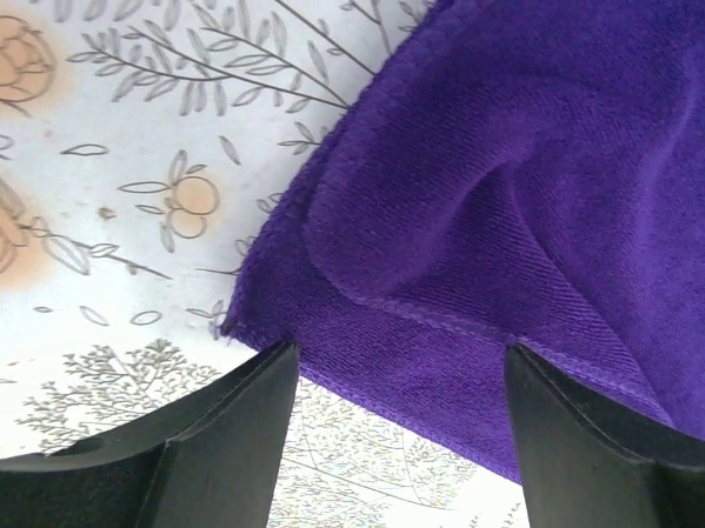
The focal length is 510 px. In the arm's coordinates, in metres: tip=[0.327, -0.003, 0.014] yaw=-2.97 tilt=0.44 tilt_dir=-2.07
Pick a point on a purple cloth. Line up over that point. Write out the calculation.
Purple cloth: pixel (560, 194)
Spot straight below the gripper: (395, 344)
Error right in the picture ~ 0.047 m
Error up in the picture ~ 0.043 m
Picture right, in the arm's axes = (cos(yaw), sin(yaw)) = (cos(-2.97), sin(-2.97)) = (-0.985, -0.171)
Picture up, in the arm's axes = (-sin(yaw), cos(yaw)) = (0.171, -0.985)
Move = error right * picture right + error up * picture up = 0.047 * (-0.985, -0.171) + 0.043 * (0.171, -0.985) = (-0.039, -0.050) m
Goal = tip + move = (0.327, -0.003) + (-0.039, -0.050) = (0.288, -0.053) m
Length of the move = sqrt((-0.039)**2 + (-0.050)**2) = 0.063 m
Lined up before the move (within 0.02 m)? 0.063 >= 0.02, so no
